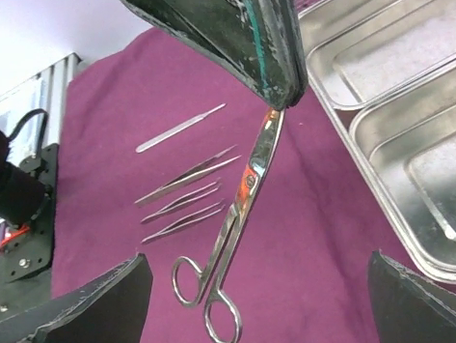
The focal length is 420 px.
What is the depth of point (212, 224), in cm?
41.4
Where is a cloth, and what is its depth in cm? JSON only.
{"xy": [316, 232], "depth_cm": 36.5}
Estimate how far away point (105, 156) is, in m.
0.533
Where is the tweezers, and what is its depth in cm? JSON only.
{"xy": [202, 214], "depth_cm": 42.5}
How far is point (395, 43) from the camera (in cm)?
42.3
